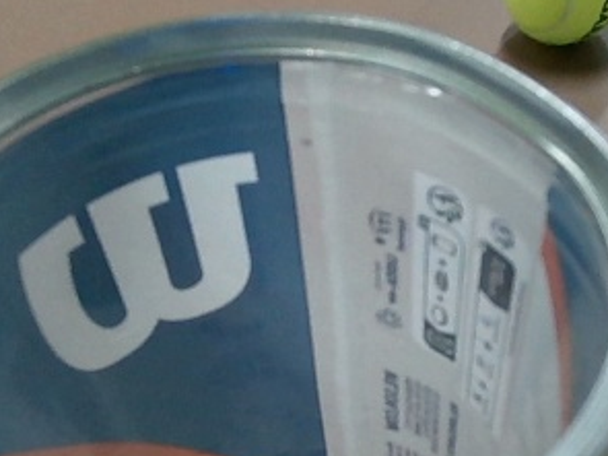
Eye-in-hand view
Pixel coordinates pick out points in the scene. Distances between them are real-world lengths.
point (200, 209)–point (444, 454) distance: 0.07 meters.
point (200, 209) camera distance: 0.14 meters.
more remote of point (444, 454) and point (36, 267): Point (444, 454).
